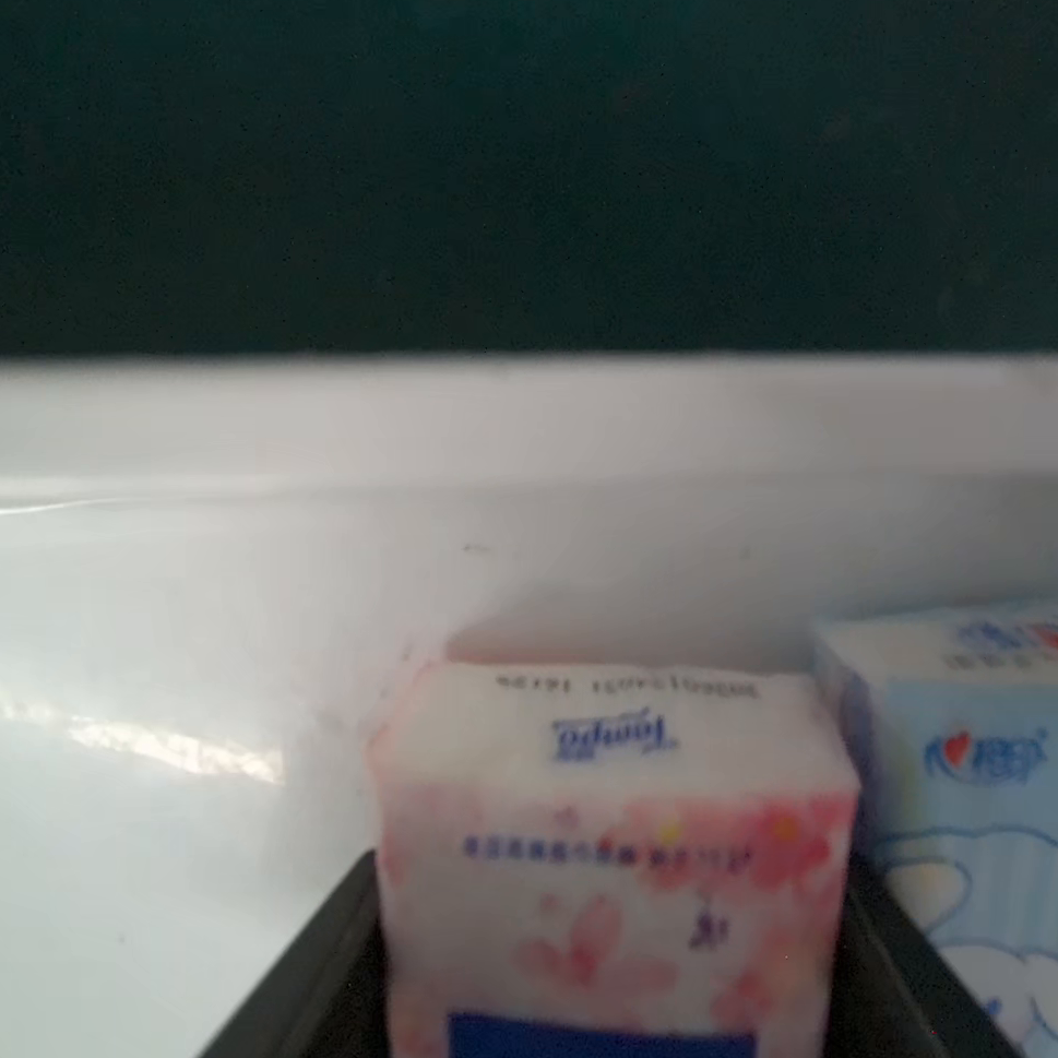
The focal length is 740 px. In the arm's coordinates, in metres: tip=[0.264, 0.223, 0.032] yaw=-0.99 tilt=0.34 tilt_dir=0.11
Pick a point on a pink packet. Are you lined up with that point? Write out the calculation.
Pink packet: at (617, 815)
Where the gripper would land: (616, 915)
Gap right in the picture ~ -0.004 m
Gap up in the picture ~ 0.024 m
Picture right, in the arm's axes = (cos(yaw), sin(yaw)) = (cos(-0.99), sin(-0.99)) = (0.549, -0.836)
Picture up, in the arm's axes = (-sin(yaw), cos(yaw)) = (0.836, 0.549)
Move = gap right * picture right + gap up * picture up = -0.004 * (0.549, -0.836) + 0.024 * (0.836, 0.549) = (0.018, 0.017) m
New position = tip + move = (0.264, 0.223) + (0.018, 0.017) = (0.282, 0.240) m
Distance to move = sqrt(0.018**2 + 0.017**2) = 0.025 m
Lined up (within 0.02 m)? 0.025 >= 0.02, so no
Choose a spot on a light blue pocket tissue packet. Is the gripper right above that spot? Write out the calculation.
Light blue pocket tissue packet: at (1046, 728)
Where the gripper would land: (616, 915)
Gap right in the picture ~ 0.047 m
Gap up in the picture ~ 0.026 m
Picture right, in the arm's axes = (cos(yaw), sin(yaw)) = (cos(-0.99), sin(-0.99)) = (0.549, -0.836)
Picture up, in the arm's axes = (-sin(yaw), cos(yaw)) = (0.836, 0.549)
Move = gap right * picture right + gap up * picture up = 0.047 * (0.549, -0.836) + 0.026 * (0.836, 0.549) = (0.048, -0.025) m
New position = tip + move = (0.264, 0.223) + (0.048, -0.025) = (0.312, 0.198) m
Distance to move = sqrt(0.048**2 + (-0.025)**2) = 0.054 m
Lined up (within 0.02 m)? 0.054 >= 0.02, so no
